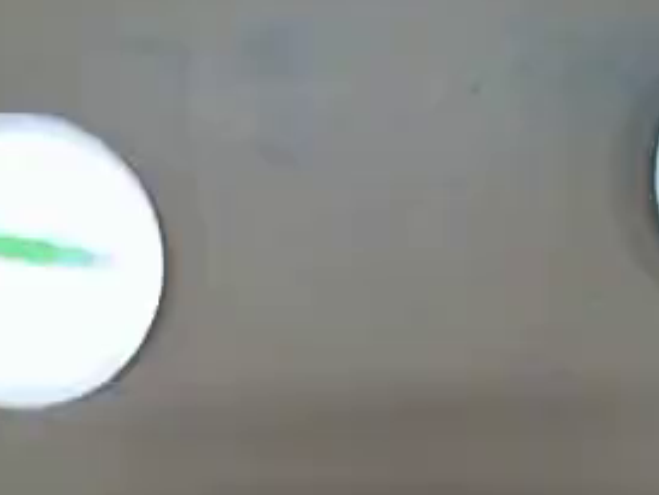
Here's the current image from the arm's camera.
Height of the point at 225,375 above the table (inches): 0.0
